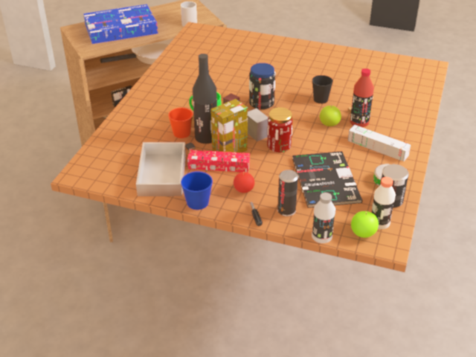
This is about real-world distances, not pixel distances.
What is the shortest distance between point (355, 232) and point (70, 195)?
6.102 ft

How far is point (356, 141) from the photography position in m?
2.249

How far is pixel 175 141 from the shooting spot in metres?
2.270

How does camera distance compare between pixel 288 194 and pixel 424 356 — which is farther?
pixel 424 356

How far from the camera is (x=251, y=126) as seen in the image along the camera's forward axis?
226.3 cm

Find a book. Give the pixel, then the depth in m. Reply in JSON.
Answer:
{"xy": [326, 178], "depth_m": 2.103}

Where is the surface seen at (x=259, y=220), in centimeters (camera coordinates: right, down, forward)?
(5.9, 11.7, 195.1)

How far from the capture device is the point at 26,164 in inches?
140.36

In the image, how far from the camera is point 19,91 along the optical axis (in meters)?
4.100

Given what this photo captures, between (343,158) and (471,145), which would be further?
(471,145)

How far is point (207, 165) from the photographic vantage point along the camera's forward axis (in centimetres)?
214.2

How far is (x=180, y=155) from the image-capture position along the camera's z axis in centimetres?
220.6

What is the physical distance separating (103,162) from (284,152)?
570 millimetres

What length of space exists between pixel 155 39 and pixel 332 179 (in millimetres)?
1271

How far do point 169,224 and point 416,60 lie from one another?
1.315m

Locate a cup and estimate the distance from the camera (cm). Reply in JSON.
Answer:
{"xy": [181, 122], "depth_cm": 223.0}

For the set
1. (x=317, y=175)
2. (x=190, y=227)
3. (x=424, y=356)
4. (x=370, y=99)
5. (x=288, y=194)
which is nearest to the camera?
(x=288, y=194)

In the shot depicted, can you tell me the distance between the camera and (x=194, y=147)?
2232 millimetres

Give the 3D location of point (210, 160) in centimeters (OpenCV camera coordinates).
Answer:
(-8.5, -5.6, 212.8)
